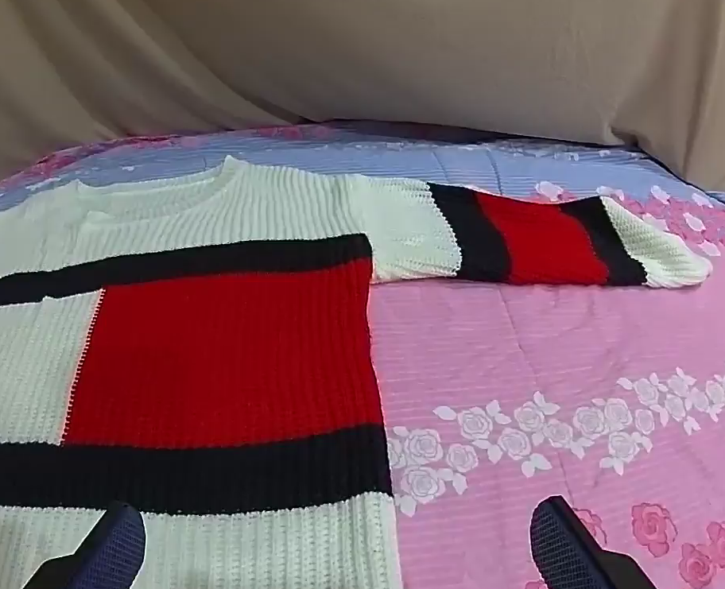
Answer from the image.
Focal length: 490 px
How far is point (257, 274) from where the picture was taken? Tell me briefly.
39.7 cm.

How far does point (119, 274) lie from the point of view of this shot? Tell me briefly.
Estimated at 38.9 cm.

Tell me how much more distant point (704, 265) is than point (393, 459). Tell me briefly.
Close to 19.6 cm.

